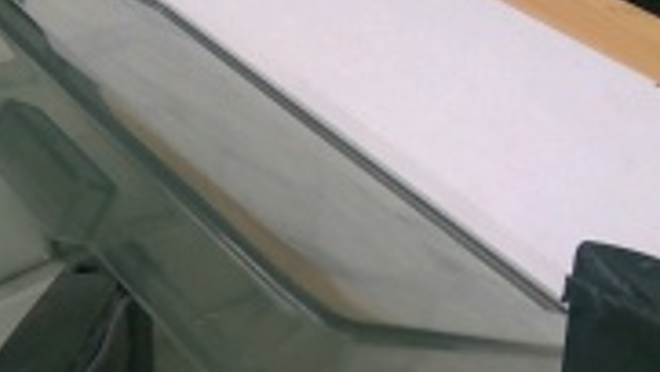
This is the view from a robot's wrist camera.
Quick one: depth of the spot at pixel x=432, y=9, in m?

The spot at pixel x=432, y=9 lies at roughly 0.400 meters from the camera.

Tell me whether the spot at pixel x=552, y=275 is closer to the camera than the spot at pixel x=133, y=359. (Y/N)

N

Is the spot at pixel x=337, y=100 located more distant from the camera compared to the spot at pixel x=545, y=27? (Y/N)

N

